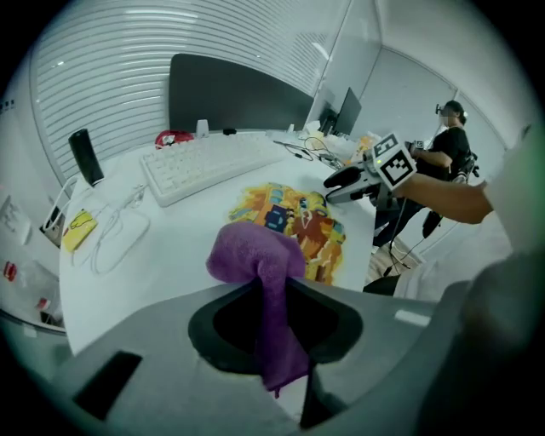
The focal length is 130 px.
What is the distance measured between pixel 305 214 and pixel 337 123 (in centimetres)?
107.1

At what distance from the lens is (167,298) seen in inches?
3.88

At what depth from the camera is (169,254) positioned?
0.13 m

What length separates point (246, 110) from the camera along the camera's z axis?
42.0 centimetres

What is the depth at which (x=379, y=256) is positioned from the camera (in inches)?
54.90

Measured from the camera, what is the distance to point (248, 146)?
0.998 feet

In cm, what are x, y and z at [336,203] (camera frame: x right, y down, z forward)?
(14.7, -3.0, 27.5)

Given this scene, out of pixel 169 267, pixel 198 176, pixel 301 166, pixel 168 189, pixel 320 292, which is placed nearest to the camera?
pixel 320 292

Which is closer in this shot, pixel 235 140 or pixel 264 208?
pixel 264 208

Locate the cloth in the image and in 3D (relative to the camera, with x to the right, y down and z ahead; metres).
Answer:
(255, 256), at (-0.013, 0.033, 0.102)

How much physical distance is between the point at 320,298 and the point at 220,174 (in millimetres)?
233

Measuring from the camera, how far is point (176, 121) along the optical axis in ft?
0.90

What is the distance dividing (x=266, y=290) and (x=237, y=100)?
1.831 ft

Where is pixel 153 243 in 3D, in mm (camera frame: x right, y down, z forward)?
(-151, 36, 128)

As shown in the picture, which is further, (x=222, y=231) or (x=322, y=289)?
(x=222, y=231)

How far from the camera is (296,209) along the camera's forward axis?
0.779ft

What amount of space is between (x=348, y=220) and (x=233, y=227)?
25.5 centimetres

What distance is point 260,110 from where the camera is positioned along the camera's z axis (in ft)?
1.51
